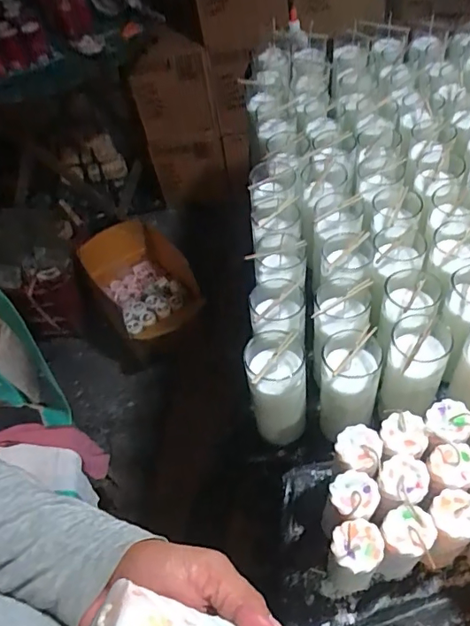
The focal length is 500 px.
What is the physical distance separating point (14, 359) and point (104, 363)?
310 mm

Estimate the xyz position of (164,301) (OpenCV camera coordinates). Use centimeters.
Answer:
(-21.6, -2.8, 162.1)

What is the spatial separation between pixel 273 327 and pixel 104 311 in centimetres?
110.8

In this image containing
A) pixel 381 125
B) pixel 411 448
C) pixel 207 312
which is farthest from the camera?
pixel 207 312

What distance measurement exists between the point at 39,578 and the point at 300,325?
1.373ft

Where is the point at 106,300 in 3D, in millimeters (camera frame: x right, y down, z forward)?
(-382, -29, 1582)

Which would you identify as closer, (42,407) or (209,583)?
(209,583)

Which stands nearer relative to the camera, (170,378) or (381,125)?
(381,125)

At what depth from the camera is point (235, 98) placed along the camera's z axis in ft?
6.323

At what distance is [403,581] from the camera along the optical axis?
55.3 centimetres

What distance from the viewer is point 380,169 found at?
32.57 inches

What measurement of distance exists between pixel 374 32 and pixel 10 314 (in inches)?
37.93

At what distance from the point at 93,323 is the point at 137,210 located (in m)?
0.580

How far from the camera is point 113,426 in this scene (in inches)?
61.36

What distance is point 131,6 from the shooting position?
1891 mm

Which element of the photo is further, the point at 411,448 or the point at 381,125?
the point at 381,125

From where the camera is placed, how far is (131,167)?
2077mm

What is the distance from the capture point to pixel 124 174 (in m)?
2.110

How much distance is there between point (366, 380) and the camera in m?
0.564

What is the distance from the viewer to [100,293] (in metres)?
1.571

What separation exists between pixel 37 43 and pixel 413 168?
131.0cm

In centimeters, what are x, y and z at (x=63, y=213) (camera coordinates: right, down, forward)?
(-53.7, -30.2, 171.6)

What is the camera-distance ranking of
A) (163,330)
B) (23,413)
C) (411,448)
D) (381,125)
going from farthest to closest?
1. (163,330)
2. (23,413)
3. (381,125)
4. (411,448)
